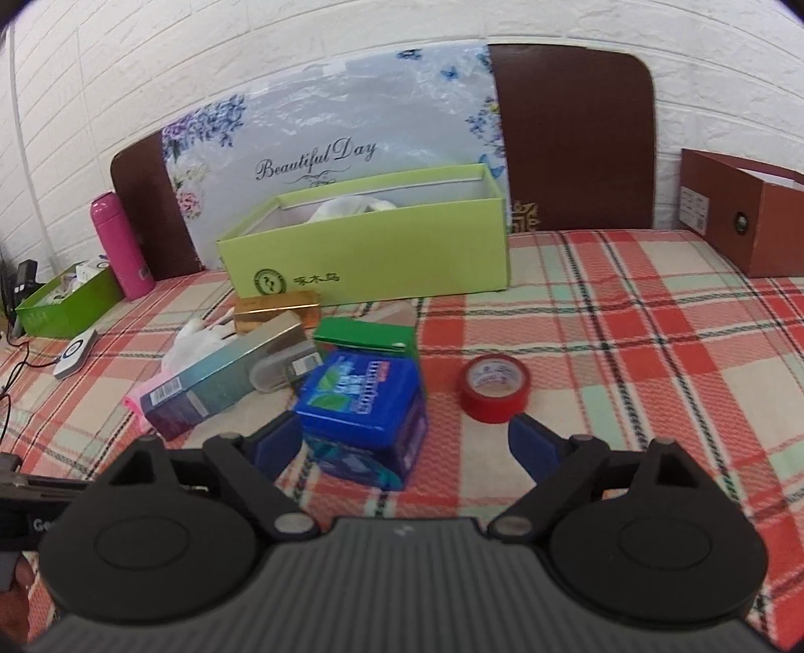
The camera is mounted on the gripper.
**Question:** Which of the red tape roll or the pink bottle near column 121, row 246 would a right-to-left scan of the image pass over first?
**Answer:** the red tape roll

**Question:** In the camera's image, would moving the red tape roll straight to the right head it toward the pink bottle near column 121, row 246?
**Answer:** no

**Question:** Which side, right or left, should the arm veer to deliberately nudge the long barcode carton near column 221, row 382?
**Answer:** left

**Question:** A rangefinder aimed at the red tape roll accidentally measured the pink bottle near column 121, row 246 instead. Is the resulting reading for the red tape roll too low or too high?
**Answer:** too high

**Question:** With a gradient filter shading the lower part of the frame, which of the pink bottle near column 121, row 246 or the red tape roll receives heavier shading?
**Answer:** the red tape roll

